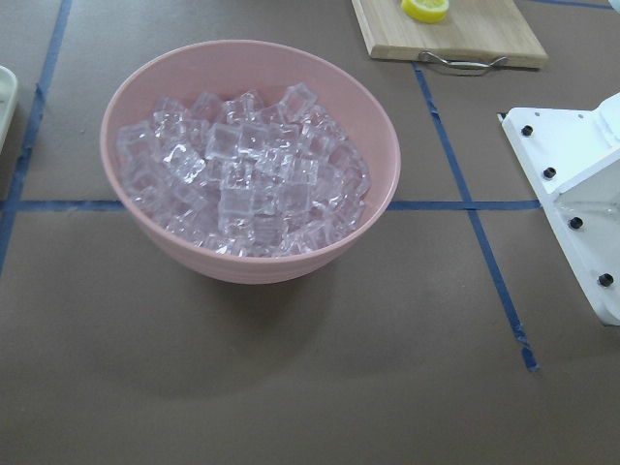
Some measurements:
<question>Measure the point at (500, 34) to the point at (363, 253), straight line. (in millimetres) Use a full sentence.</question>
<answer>As the crow flies, the point at (500, 34) to the point at (363, 253) is 401 mm.</answer>
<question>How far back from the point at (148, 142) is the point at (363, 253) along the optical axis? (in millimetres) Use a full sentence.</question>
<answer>From the viewpoint, the point at (363, 253) is farther than the point at (148, 142) by approximately 84 mm.</answer>
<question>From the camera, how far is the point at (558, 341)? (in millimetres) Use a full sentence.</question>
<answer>From where the picture was taken, the point at (558, 341) is about 372 mm away.</answer>
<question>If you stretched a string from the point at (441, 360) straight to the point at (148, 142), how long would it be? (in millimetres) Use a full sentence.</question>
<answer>The point at (441, 360) and the point at (148, 142) are 265 mm apart.</answer>
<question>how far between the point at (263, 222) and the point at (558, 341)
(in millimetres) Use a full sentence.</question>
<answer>distance from the point at (263, 222) to the point at (558, 341) is roughly 264 mm</answer>
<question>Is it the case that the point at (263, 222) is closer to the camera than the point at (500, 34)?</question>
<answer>yes</answer>
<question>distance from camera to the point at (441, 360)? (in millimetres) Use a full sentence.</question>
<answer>The range from the camera to the point at (441, 360) is 344 mm.</answer>
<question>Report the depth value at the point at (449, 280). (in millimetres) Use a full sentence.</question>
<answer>The estimated depth of the point at (449, 280) from the camera is 386 mm.</answer>
